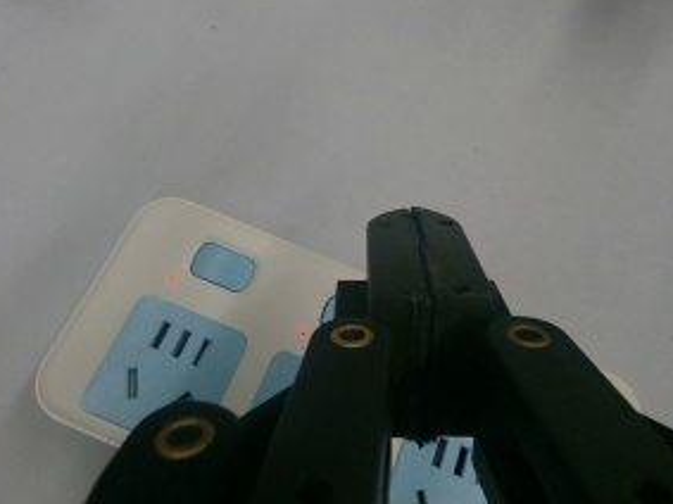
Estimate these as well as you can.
To pick up the blue switch, how wide is it across in mm? No need to be exact.
=> 12 mm
How long do you think the blue switch is?
A) 8 mm B) 18 mm
=> B) 18 mm
Straight-line distance, the strip near [112, 338] to the blue switch near [219, 262]?
A) 17 mm B) 36 mm
=> B) 36 mm
